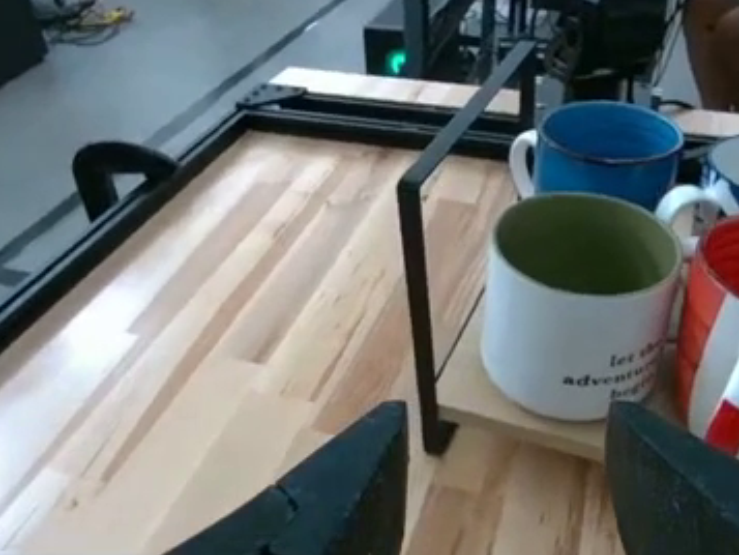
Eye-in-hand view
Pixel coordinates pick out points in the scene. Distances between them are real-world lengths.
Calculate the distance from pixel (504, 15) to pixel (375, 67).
About 1.00 m.

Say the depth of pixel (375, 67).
About 2.27 m.

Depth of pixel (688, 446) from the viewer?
About 0.08 m.

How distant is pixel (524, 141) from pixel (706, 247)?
About 0.18 m.

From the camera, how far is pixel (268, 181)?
About 0.68 m.

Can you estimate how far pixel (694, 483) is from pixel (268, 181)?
About 0.63 m.

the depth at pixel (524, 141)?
About 0.45 m.

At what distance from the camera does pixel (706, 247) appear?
About 0.30 m.

